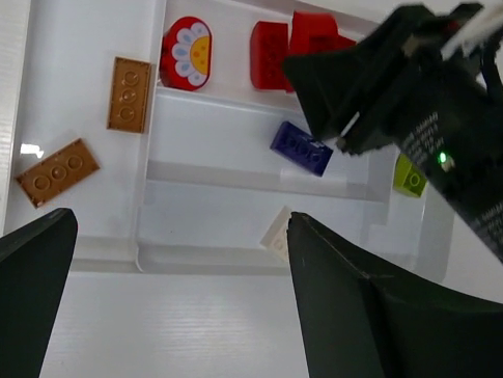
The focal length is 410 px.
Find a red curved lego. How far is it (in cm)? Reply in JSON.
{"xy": [187, 41], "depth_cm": 34.9}
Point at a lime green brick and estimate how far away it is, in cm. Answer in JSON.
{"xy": [411, 181], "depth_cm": 45.6}
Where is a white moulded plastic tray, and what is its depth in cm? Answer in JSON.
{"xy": [185, 196], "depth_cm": 39.1}
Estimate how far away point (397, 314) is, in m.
0.066
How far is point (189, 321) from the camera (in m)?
0.404
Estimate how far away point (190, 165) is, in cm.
39.0
